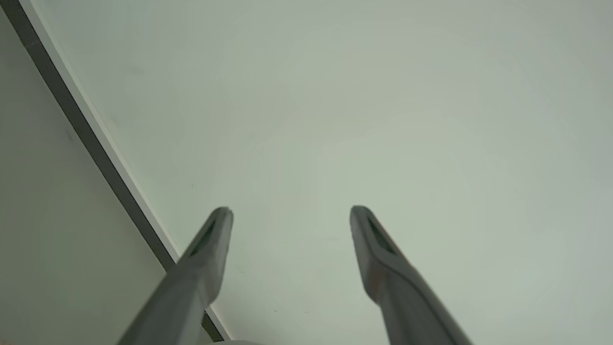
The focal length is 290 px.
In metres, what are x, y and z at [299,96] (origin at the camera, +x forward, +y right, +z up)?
(0.613, -0.016, 0.157)

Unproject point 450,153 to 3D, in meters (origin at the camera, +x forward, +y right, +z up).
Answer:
(0.681, 0.325, 0.042)

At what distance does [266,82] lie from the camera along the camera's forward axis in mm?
597

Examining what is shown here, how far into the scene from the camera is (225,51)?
0.568 meters

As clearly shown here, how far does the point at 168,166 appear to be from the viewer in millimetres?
667

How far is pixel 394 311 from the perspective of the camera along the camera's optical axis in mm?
71

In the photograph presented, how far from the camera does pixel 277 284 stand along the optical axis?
839 mm

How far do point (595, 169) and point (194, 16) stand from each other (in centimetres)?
94.7

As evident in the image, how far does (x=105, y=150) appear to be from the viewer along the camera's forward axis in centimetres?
62.9

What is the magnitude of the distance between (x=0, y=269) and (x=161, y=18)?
51.4 cm

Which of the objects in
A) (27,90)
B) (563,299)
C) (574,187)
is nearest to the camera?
(27,90)

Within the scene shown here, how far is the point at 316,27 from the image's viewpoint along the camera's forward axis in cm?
56.1

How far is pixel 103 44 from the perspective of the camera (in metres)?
0.548

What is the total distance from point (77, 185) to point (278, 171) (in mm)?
447

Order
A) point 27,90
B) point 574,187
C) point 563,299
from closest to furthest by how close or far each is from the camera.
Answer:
point 27,90, point 574,187, point 563,299

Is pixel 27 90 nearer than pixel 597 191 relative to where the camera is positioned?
Yes

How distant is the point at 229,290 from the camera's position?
0.844 metres

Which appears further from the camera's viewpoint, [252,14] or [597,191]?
[597,191]

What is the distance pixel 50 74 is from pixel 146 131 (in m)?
0.220

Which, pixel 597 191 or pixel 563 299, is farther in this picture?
pixel 563 299

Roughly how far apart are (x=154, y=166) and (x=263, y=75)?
33.4cm

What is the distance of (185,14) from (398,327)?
62.4 centimetres

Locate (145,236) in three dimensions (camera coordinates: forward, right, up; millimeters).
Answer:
(746, -436, -173)
